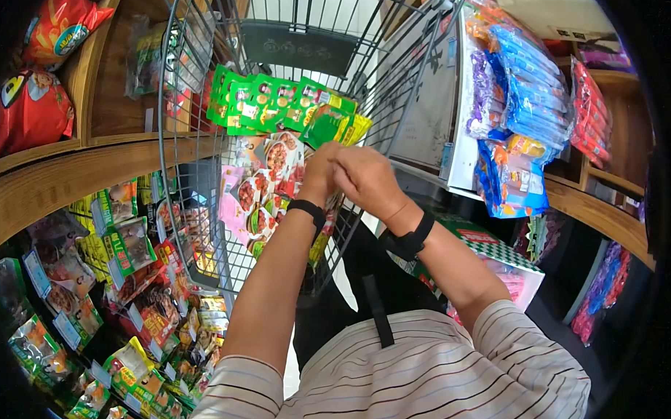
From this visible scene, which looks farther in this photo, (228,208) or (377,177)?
(228,208)

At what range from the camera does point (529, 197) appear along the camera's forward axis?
43.8 centimetres

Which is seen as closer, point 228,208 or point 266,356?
point 266,356

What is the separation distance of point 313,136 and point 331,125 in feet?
0.20

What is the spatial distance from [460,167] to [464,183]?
0.138 ft

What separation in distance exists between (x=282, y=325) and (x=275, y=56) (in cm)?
56.0

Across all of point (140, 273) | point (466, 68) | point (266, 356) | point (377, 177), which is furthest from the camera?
point (140, 273)

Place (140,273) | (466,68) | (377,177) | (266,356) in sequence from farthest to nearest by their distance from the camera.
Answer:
(140,273) > (466,68) > (377,177) > (266,356)

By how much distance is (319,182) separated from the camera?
1.390ft

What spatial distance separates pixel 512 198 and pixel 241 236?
757 mm

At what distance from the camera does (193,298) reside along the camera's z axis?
106.4 centimetres

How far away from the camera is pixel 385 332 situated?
33.3cm

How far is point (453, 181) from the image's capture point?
45.0 centimetres

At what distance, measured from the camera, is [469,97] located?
40.0cm

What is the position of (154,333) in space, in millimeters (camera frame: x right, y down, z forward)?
(-614, 439, 494)

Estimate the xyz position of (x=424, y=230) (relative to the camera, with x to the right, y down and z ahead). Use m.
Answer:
(0.136, 0.032, 0.322)

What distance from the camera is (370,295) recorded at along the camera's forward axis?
424mm

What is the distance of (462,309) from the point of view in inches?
11.31

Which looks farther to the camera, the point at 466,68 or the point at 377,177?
the point at 466,68

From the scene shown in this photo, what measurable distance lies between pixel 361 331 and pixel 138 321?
0.60 m

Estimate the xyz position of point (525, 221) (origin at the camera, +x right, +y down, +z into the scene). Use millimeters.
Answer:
(789, 54, 676)

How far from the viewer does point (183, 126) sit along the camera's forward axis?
519mm

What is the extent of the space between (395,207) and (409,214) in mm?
25
